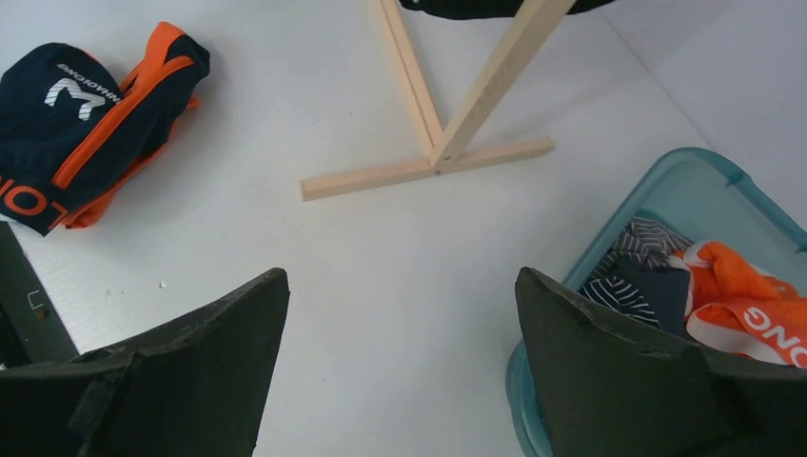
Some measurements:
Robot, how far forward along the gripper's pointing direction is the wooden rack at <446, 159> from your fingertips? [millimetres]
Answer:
roughly 219 millimetres
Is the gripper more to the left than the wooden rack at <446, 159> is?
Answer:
yes
